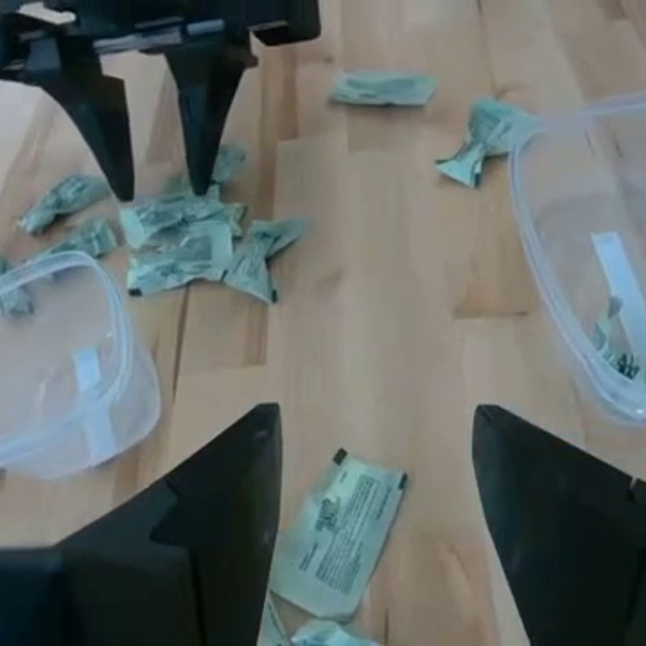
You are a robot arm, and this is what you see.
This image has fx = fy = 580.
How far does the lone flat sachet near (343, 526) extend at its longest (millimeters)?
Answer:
It measures roughly 58 millimeters.
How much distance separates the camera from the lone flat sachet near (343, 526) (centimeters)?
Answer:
Estimated at 22.2 centimeters.
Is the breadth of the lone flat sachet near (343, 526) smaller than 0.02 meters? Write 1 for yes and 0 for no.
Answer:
0
